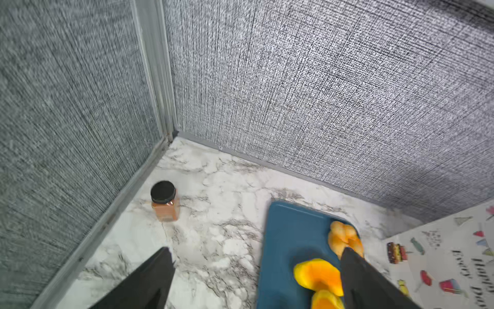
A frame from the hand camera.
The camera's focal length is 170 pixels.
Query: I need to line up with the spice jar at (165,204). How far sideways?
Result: 16.6cm to the left.
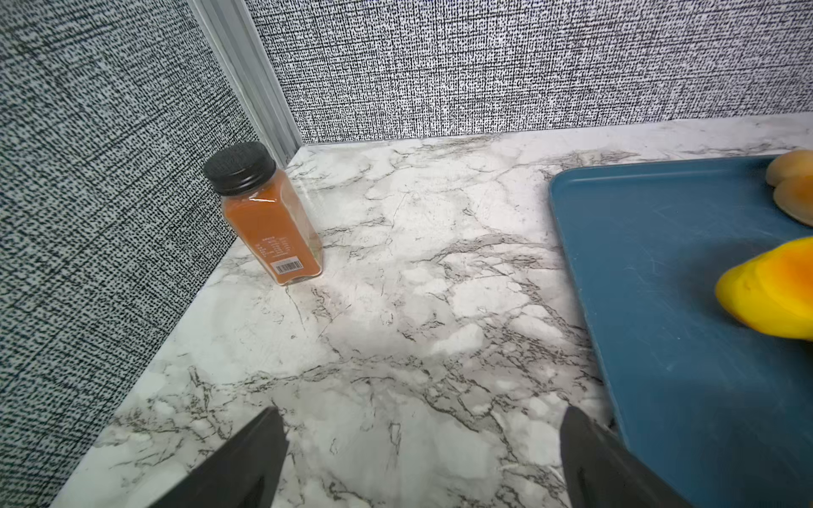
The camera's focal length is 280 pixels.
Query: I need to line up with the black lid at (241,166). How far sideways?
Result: 11.4cm to the left.
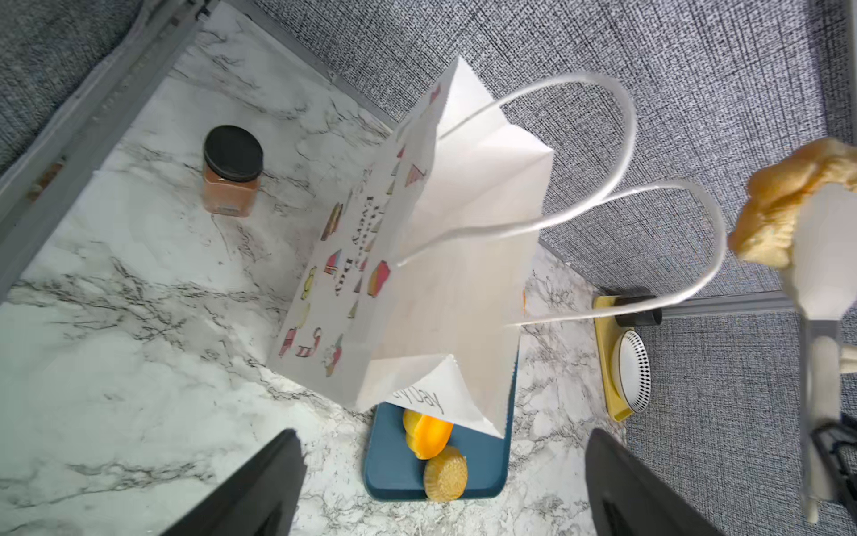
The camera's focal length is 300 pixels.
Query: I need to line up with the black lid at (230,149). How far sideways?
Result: 17.4cm to the left.
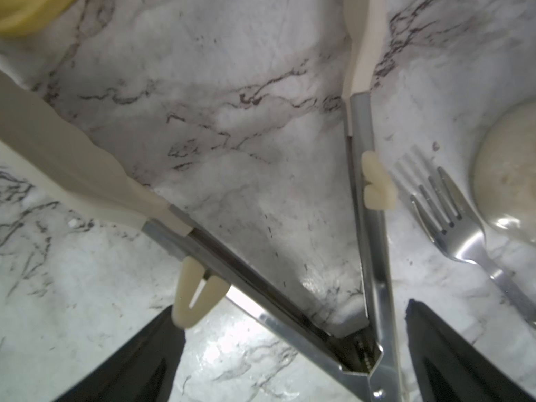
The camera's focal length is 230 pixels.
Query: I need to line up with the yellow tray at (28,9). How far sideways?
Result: 10.4cm to the left.
